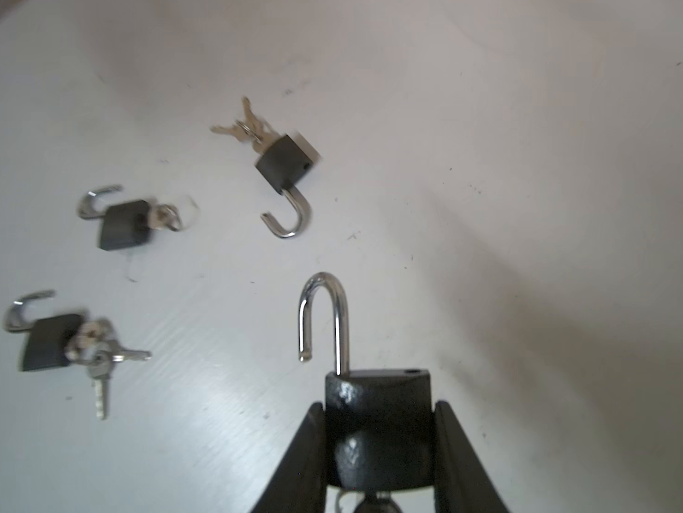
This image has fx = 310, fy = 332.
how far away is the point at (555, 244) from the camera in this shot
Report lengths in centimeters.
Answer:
17.3 centimeters.
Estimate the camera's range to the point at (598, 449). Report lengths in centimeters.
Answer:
14.6 centimeters.
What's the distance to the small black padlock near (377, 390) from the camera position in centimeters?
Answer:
8.8 centimeters.
